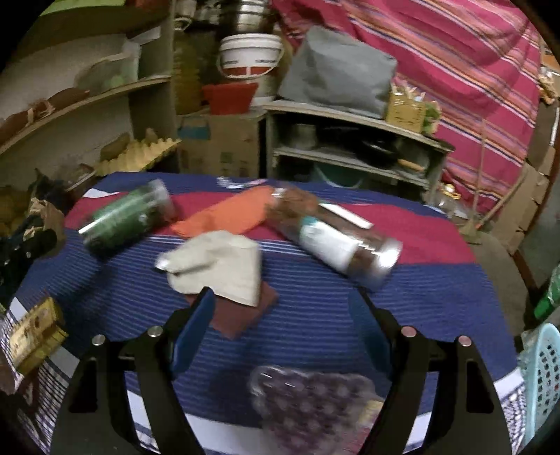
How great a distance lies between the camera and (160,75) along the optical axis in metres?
0.546

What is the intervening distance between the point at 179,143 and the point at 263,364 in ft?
2.705

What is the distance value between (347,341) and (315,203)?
0.136 m

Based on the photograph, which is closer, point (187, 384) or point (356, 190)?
point (187, 384)

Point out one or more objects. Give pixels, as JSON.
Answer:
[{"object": "pale blue basket", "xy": [541, 378]}, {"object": "clear blister pack", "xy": [311, 398]}]

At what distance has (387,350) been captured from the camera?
0.065m

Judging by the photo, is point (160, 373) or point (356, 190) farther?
point (356, 190)

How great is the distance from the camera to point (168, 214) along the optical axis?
25.0cm

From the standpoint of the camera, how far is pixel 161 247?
22.9cm

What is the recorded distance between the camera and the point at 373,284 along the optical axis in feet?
0.582

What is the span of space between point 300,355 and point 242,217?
0.572ft

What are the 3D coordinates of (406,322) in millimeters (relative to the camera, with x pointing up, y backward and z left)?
(-90, -169, -122)

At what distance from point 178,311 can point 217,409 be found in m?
0.097

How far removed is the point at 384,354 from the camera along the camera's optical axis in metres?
0.067

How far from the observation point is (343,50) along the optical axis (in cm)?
59.1

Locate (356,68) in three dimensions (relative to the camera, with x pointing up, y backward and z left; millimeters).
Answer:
(611, -612, -289)

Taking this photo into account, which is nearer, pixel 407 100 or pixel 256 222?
pixel 256 222

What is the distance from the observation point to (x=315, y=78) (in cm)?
72.6
